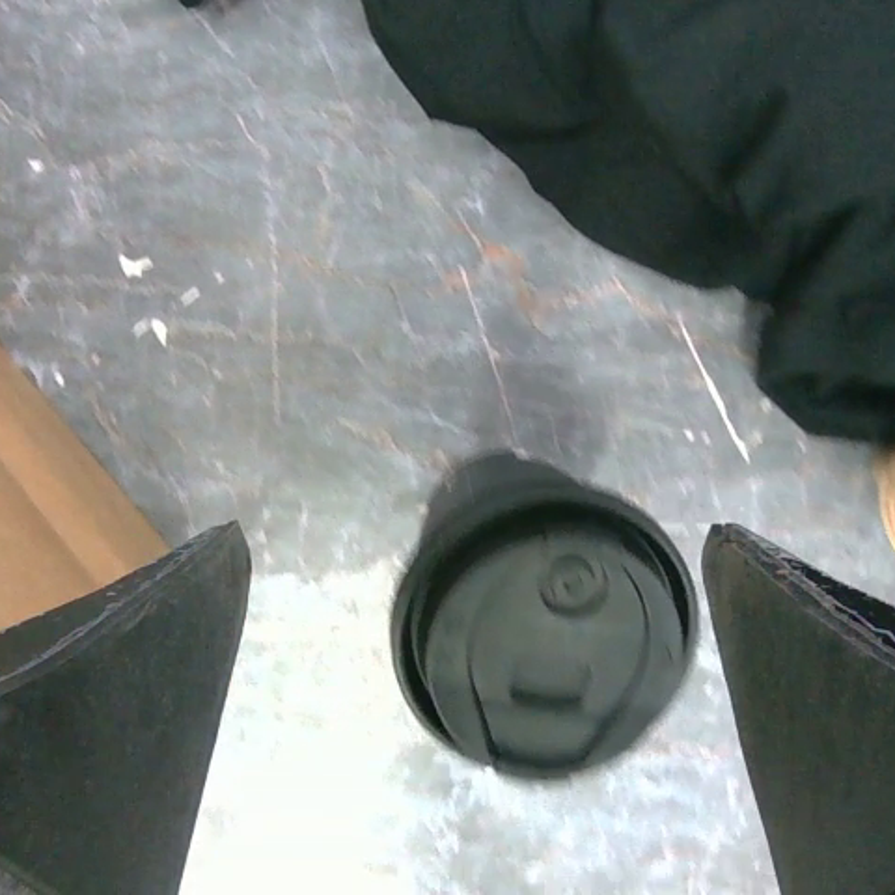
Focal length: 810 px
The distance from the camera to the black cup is 216 millimetres.
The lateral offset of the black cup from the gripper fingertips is 18 millimetres right.
